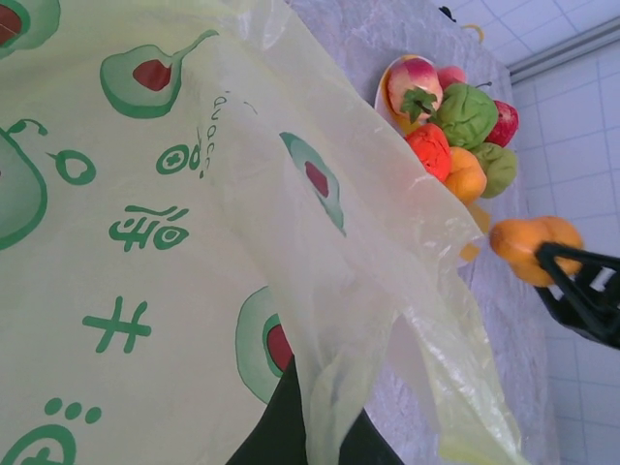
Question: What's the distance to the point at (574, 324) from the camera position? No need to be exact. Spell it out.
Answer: Three hundred forty-six millimetres

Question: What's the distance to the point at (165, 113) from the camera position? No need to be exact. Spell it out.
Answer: Two hundred seventeen millimetres

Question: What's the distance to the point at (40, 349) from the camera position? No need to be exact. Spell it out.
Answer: One hundred seventy millimetres

